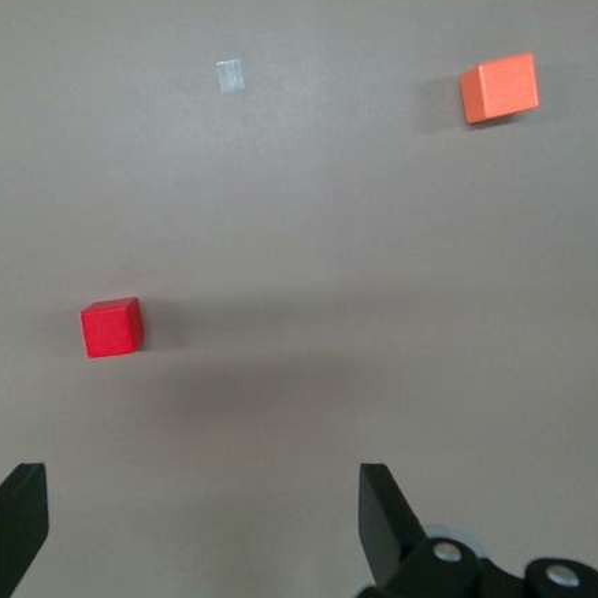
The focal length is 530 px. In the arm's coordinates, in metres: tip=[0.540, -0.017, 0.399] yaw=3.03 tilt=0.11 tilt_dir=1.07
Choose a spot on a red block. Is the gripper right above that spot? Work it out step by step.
Red block: pixel (111, 323)
Where the gripper would land: (244, 263)
Offset right in the image ~ -0.128 m
Offset up in the image ~ -0.049 m
Image right, in the arm's axes = (cos(yaw), sin(yaw)) = (cos(3.03), sin(3.03)) = (-0.994, 0.111)
Image up, in the arm's axes = (-sin(yaw), cos(yaw)) = (-0.111, -0.994)
Move = offset right * image right + offset up * image up = -0.128 * (-0.994, 0.111) + (-0.049) * (-0.111, -0.994) = (0.133, 0.034) m
Target = tip + move = (0.540, -0.017) + (0.133, 0.034) = (0.673, 0.017) m
Length of the move = sqrt(0.133**2 + 0.034**2) = 0.137 m
Lined up (within 0.02 m)? 0.137 >= 0.02, so no
